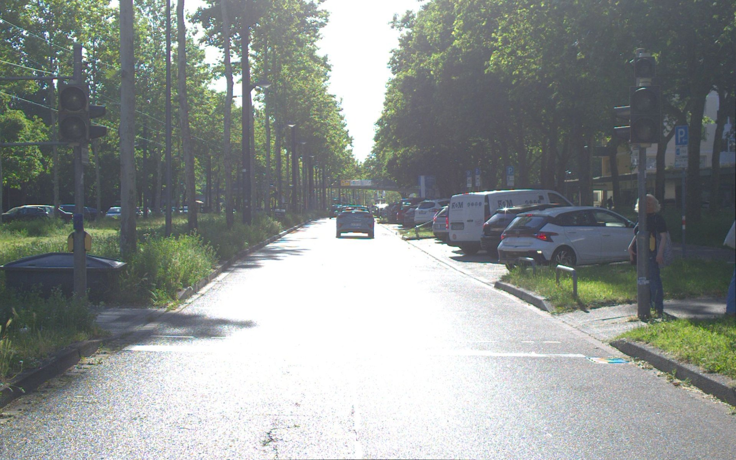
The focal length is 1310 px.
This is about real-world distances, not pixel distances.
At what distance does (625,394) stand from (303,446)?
3456mm

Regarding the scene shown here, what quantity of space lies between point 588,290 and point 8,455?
1330cm

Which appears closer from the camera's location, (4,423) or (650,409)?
(4,423)

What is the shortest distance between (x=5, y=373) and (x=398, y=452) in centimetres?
362

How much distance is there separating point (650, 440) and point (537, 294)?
13.1m

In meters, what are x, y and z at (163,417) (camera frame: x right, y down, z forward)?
(-1.44, 1.36, 9.36)

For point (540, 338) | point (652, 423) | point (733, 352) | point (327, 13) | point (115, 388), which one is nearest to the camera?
point (652, 423)

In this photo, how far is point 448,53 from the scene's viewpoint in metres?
73.7

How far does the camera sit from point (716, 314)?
16713 millimetres

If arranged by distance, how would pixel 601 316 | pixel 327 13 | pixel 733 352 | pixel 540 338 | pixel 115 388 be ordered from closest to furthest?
1. pixel 115 388
2. pixel 733 352
3. pixel 540 338
4. pixel 601 316
5. pixel 327 13

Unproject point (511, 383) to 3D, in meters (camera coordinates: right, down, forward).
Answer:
(1.26, 1.36, 11.36)

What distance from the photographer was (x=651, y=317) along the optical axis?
56.4ft

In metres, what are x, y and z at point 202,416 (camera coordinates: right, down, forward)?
(-1.18, 1.37, 9.46)

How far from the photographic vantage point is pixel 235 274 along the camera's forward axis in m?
27.0

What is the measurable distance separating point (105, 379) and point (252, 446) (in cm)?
326

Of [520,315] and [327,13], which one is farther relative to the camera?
[327,13]

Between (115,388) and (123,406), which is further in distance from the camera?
(115,388)

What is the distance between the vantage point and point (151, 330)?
15.4 metres

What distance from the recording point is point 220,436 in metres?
8.75

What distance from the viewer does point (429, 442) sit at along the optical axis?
334 inches

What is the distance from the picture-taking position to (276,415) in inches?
376

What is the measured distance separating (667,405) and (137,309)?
9571mm

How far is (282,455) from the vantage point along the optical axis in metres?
7.99
